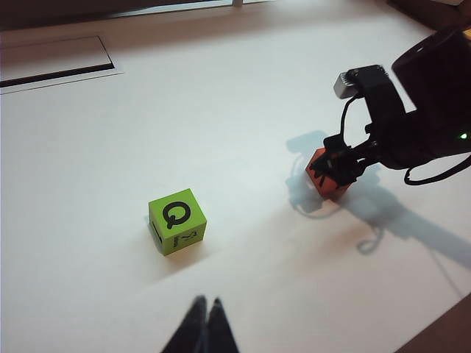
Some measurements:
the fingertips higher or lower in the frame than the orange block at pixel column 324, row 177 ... lower
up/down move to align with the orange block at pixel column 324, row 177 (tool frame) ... 15.2cm down
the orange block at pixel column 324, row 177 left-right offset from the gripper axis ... 12.3cm to the right
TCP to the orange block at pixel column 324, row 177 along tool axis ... 35.4cm
